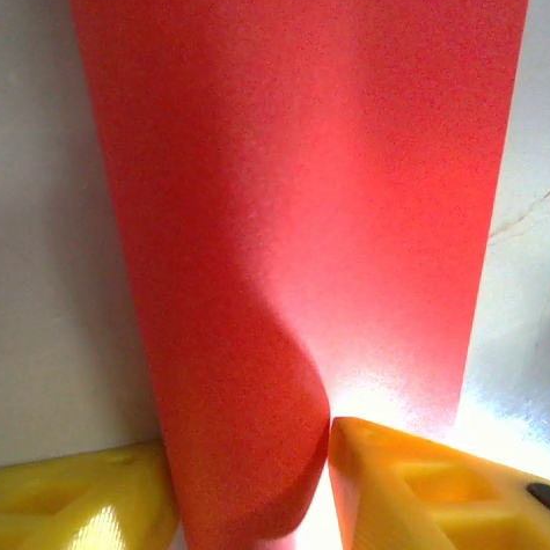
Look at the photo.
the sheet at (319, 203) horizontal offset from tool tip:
right 12 millimetres
